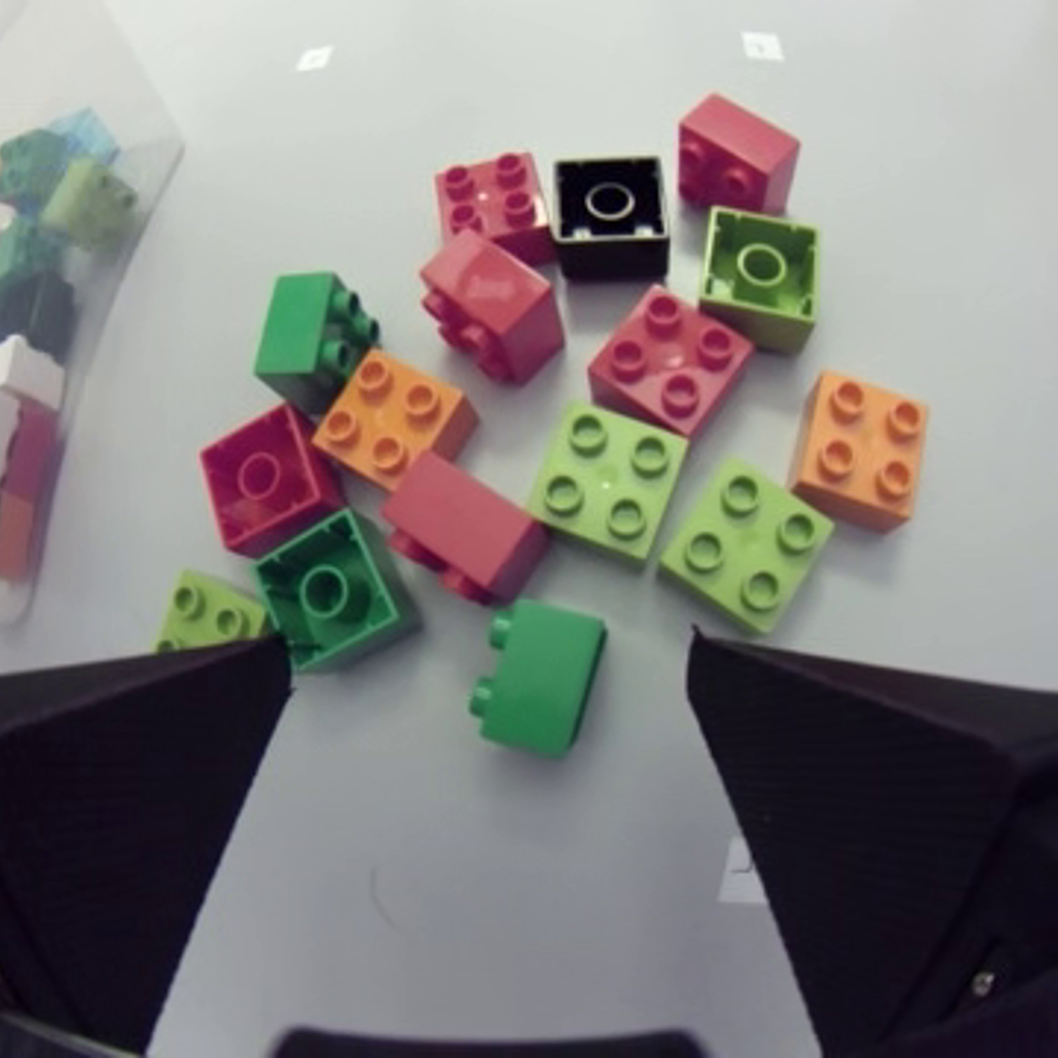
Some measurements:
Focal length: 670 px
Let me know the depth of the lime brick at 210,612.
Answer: 16.9cm
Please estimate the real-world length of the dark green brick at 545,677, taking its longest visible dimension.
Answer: 3.2cm
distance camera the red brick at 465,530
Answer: 14.8cm
